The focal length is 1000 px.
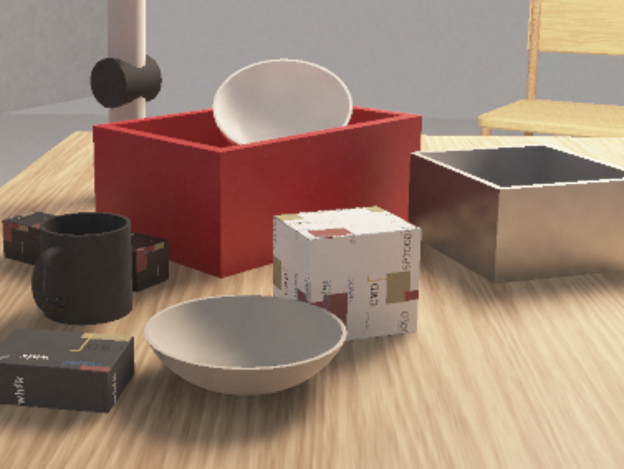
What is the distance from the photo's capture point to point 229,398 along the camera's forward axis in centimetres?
68.8

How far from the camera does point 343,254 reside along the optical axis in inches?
30.41

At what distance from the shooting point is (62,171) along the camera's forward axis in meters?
1.364

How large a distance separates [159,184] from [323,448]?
0.418 metres

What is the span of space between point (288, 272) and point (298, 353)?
8.1 centimetres

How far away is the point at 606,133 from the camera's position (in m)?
2.652

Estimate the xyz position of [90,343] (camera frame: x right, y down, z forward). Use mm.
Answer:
(-155, 77, 694)

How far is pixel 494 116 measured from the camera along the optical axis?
2812 millimetres

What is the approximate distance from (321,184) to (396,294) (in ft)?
0.785

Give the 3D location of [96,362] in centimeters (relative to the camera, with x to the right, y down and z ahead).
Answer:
(-14.4, 8.6, 66.4)

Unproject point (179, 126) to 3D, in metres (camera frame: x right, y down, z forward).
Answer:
(-0.147, -0.119, 1.101)

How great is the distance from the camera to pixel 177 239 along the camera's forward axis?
3.171 ft

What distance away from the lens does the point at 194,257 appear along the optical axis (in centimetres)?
95.4

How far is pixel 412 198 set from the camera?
1.078m

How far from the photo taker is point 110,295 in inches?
31.97
